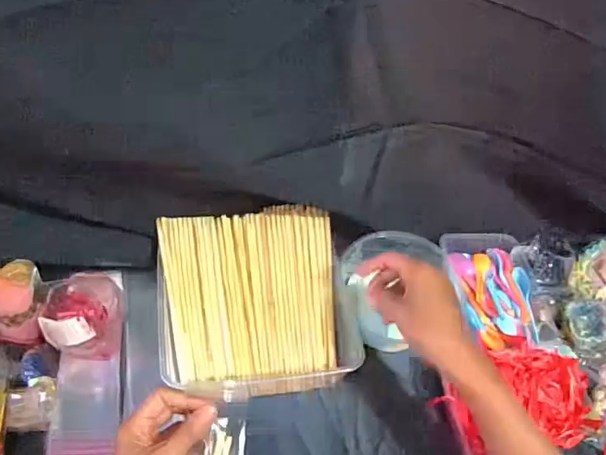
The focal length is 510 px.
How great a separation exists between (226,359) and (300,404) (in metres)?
0.089

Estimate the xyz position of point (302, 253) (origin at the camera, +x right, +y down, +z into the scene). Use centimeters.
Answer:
(0.0, 2.9, 55.5)

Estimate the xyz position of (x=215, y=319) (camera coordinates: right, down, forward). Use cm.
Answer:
(-9.1, 9.5, 51.3)

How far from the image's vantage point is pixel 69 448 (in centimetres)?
41.8

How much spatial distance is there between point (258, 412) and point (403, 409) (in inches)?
5.89

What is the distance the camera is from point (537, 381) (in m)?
0.472

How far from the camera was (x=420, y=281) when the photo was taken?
41.7 cm

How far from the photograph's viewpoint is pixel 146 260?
21.86 inches

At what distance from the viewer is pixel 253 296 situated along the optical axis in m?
0.531

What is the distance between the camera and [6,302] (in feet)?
1.535

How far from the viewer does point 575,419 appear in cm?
44.9

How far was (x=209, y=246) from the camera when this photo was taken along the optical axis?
0.541 metres

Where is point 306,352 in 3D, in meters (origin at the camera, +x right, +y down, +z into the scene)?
(0.004, 0.129, 0.512)

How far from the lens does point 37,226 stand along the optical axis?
481 mm
